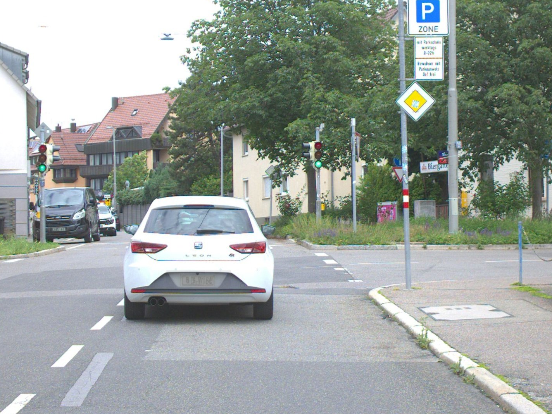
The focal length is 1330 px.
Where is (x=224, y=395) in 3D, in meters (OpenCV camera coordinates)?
(-0.39, 1.39, 9.91)

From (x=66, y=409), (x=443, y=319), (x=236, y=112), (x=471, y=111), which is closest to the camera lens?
(x=66, y=409)

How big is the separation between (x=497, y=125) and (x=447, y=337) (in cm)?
2490

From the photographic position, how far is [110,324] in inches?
591

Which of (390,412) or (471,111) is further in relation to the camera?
(471,111)

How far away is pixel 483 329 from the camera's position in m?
13.9

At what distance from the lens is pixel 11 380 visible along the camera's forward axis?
10605 mm

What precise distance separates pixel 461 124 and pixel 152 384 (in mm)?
25197

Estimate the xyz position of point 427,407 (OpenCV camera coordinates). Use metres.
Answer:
(1.07, 1.41, 9.45)

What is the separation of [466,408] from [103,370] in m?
3.39

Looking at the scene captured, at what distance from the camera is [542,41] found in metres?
35.9

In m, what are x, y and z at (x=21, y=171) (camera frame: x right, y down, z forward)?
(-11.42, -1.59, 59.45)

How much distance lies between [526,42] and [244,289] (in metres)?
25.9

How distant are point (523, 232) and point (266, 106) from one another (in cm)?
1445

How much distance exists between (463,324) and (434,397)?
4804 mm

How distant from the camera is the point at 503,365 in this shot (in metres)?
11.1

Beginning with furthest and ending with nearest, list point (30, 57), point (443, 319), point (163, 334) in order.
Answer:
point (30, 57), point (443, 319), point (163, 334)

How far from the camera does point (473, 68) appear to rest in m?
36.9

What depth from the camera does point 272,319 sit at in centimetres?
1493

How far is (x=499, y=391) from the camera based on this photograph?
9825 mm

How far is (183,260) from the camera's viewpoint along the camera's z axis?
14391 mm

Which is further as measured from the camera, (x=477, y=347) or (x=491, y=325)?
(x=491, y=325)

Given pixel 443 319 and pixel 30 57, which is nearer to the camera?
pixel 443 319
